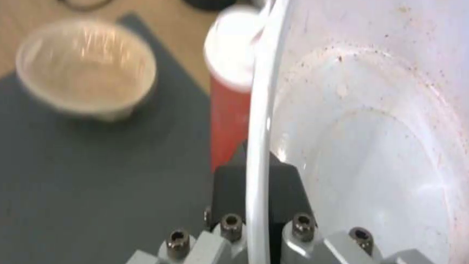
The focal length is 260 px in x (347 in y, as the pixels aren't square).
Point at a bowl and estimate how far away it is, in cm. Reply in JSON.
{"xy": [88, 68], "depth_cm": 45.8}
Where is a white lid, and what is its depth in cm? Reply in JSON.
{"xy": [230, 40], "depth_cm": 28.1}
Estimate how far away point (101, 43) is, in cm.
45.7
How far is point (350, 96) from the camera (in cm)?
17.6
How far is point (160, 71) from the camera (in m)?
0.518
